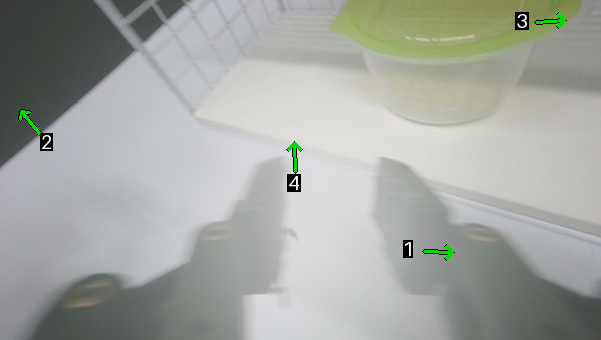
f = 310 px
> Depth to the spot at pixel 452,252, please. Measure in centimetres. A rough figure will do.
Approx. 7 centimetres
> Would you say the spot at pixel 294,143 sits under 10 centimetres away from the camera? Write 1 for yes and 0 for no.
0
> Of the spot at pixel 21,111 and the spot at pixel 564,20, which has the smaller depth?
The spot at pixel 564,20
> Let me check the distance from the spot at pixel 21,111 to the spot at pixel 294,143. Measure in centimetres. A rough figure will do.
Approx. 38 centimetres
